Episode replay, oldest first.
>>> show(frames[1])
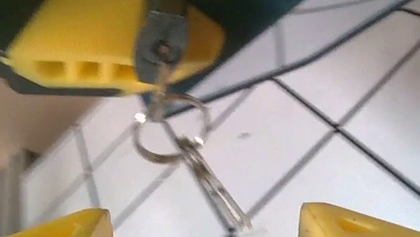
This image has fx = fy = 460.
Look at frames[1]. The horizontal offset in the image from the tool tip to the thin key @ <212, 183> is 0.5 in to the right.
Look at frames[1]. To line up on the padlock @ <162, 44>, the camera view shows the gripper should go up.
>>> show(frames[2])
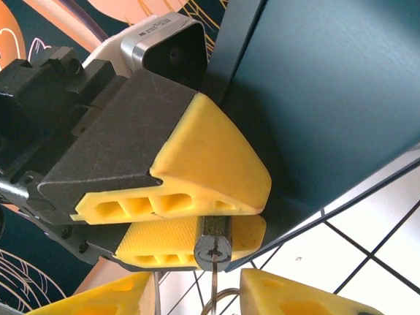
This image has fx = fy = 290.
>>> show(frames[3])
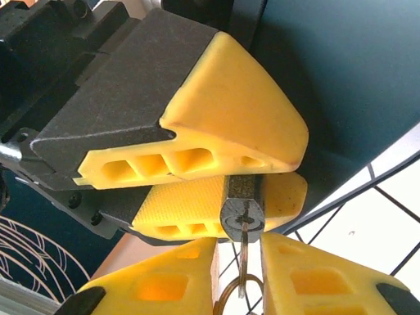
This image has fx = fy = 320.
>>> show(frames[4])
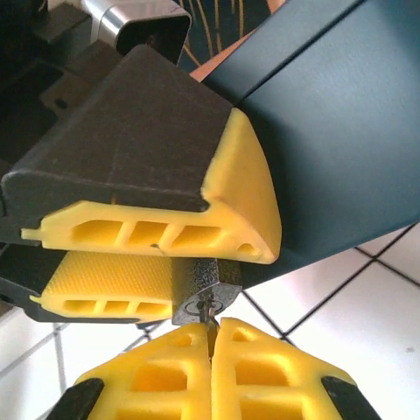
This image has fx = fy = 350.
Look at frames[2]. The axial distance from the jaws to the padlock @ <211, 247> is 0.4 in.
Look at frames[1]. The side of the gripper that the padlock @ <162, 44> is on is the left.
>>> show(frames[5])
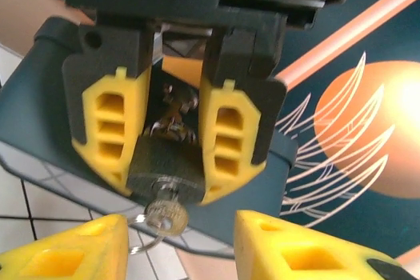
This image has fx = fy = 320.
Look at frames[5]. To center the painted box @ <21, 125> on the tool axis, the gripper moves 2.9 in to the left and 0.1 in up.
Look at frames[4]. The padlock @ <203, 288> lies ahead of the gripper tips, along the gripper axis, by 0.3 in.
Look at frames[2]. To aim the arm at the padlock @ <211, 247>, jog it 0.2 in to the right and 0.3 in up.
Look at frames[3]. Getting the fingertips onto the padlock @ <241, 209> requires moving 0.0 in to the right, 0.5 in up and 0.1 in forward.
